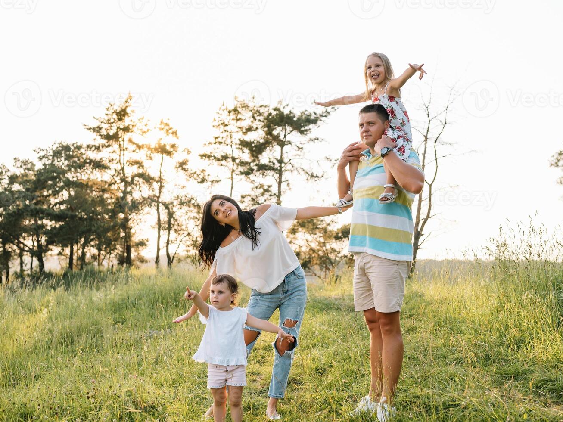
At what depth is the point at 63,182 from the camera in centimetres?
2749

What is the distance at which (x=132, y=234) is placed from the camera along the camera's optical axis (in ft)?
88.0

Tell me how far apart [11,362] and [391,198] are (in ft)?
17.1

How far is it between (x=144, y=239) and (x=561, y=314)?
25.7 m

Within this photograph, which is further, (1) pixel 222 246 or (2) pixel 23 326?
(2) pixel 23 326

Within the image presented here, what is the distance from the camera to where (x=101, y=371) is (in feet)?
15.3

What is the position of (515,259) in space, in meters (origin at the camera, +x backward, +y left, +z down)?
(-5.34, -2.89, 0.59)

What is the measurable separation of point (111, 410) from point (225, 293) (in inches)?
61.6

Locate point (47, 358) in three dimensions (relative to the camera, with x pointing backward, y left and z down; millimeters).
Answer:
(-5635, 3050, 1929)

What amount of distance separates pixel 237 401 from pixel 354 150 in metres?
2.02

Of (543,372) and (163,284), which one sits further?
(163,284)

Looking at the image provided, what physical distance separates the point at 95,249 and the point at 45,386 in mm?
25738

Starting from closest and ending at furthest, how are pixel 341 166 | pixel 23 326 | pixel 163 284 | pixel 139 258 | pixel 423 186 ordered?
pixel 423 186
pixel 341 166
pixel 23 326
pixel 163 284
pixel 139 258

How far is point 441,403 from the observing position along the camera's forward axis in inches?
119

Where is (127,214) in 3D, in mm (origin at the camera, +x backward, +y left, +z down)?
(-25901, 9242, 193)

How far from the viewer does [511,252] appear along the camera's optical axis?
5.43 m

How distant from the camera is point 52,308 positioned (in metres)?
7.99

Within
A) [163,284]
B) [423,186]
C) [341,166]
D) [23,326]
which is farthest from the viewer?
[163,284]

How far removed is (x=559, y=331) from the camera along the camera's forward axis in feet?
13.6

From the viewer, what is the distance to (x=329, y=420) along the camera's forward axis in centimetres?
327

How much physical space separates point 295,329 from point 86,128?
1074 inches

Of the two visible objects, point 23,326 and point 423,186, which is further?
point 23,326

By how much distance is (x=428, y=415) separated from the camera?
302 cm
